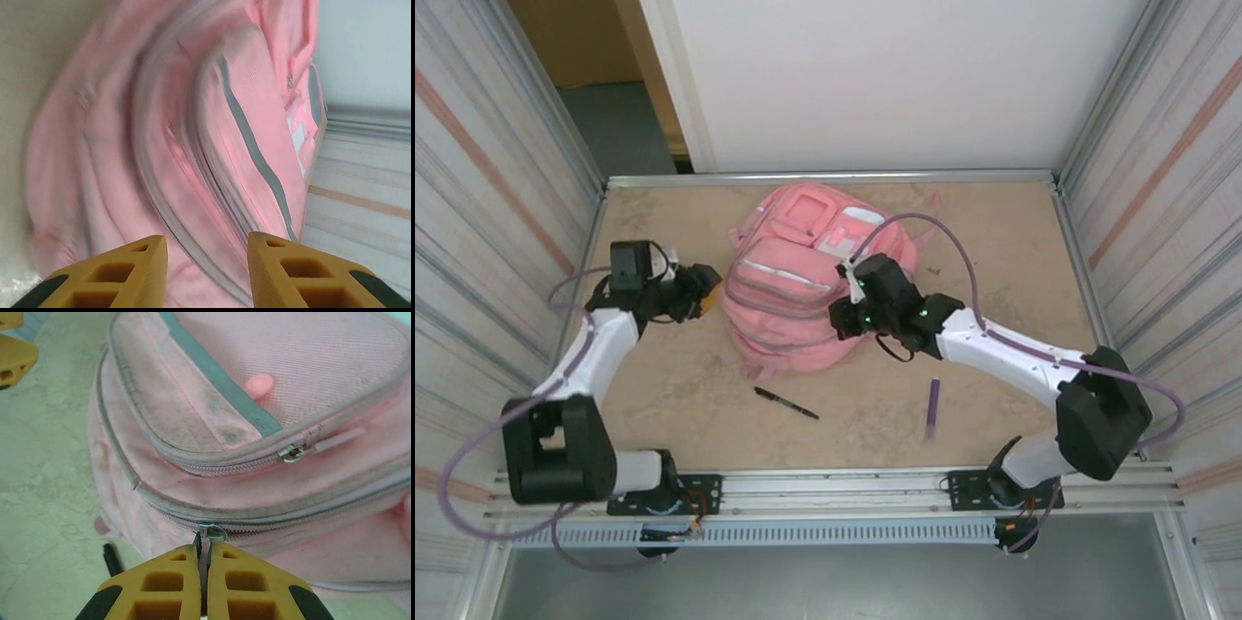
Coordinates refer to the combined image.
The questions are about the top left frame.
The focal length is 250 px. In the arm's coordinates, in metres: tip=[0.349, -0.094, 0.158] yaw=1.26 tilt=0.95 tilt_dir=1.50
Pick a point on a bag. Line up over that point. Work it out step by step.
Bag: at (212, 148)
Spot straight below the gripper: (50, 172)
Offset right in the picture ≈ 0.058 m
Offset up in the picture ≈ 0.020 m
Picture right, in the arm's axes = (cos(yaw), sin(yaw)) = (cos(1.26), sin(1.26)) = (0.306, 0.952)
Picture up, in the arm's axes = (-sin(yaw), cos(yaw)) = (-0.952, 0.306)
Move = offset right × picture right + offset up × picture up = 0.058 × (0.306, 0.952) + 0.020 × (-0.952, 0.306) = (-0.001, 0.061) m
Goal = tip + move = (0.349, -0.094) + (-0.001, 0.061) = (0.348, -0.033) m
Length of the move = √((-0.001)² + 0.061²) = 0.061 m
Already lined up (within 0.02 m)? 0.061 ≥ 0.02, so no
